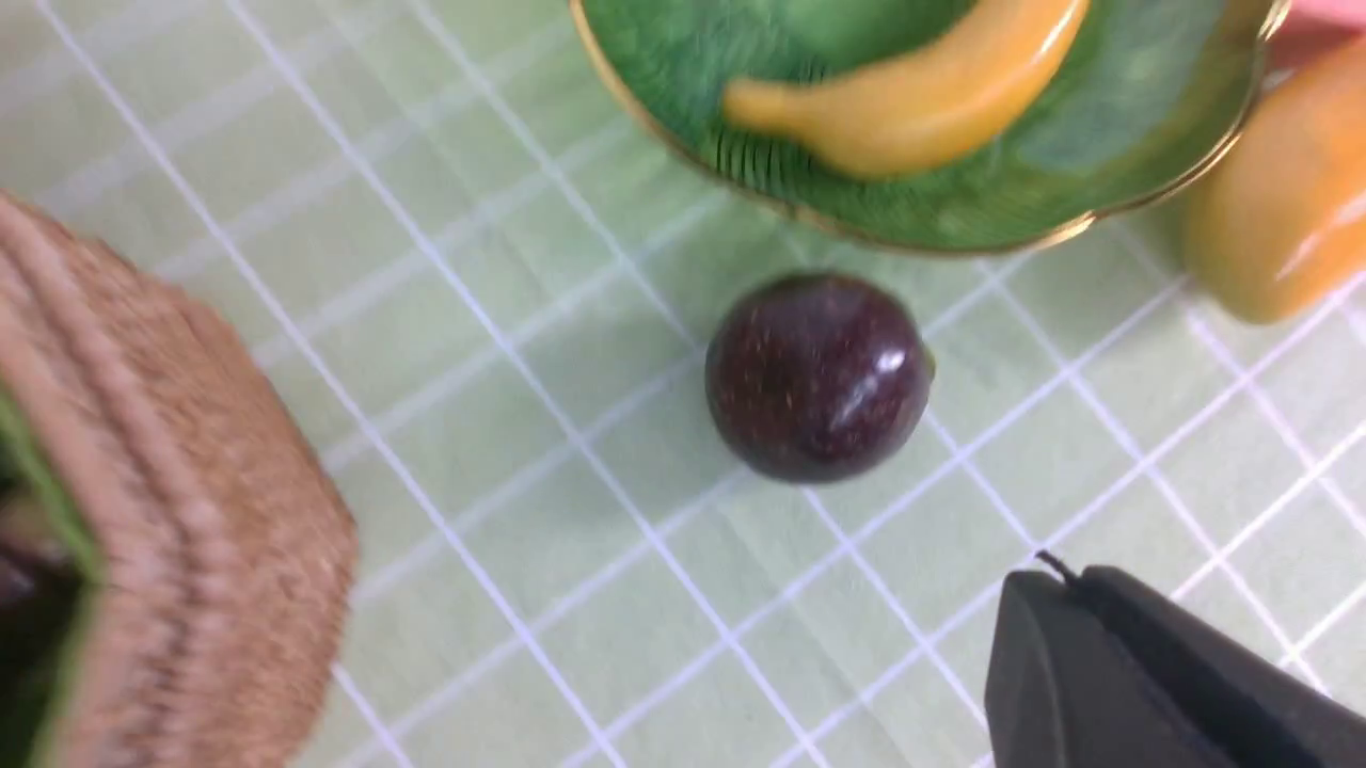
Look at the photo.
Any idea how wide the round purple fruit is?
6.1 cm
